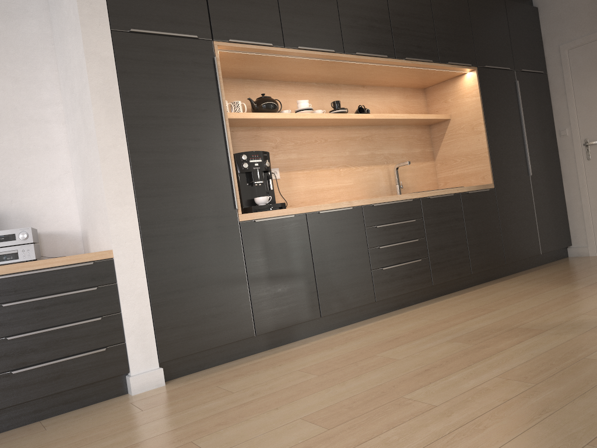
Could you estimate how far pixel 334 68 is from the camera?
395cm

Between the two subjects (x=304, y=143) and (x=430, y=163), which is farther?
(x=430, y=163)

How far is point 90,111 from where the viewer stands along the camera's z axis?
105 inches

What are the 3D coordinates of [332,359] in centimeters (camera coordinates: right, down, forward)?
(18, 72, 276)

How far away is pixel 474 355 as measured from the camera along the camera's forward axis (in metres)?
2.47

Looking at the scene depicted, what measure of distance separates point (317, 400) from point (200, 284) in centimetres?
105

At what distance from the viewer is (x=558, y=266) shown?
15.8 feet

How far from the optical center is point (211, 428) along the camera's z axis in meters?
2.03

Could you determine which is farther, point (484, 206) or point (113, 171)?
point (484, 206)

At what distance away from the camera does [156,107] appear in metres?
2.85

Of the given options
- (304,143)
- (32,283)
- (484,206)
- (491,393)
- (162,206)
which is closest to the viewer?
(491,393)

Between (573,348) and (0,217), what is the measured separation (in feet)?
9.95

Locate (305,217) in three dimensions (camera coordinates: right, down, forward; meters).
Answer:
(0.05, -0.04, 3.37)

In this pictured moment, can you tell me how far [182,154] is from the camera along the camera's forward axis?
9.55 feet

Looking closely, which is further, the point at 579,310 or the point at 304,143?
the point at 304,143

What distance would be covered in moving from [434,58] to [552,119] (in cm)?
183

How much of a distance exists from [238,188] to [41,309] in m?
1.34

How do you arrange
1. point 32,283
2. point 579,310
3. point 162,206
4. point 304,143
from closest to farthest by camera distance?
point 32,283 < point 162,206 < point 579,310 < point 304,143

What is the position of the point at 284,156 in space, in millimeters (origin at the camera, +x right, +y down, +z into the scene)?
(-112, -531, 4042)

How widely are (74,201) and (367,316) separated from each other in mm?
2083

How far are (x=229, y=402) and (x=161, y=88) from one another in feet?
5.60

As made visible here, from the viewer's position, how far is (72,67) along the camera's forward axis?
113 inches

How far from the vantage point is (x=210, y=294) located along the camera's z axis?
2939mm
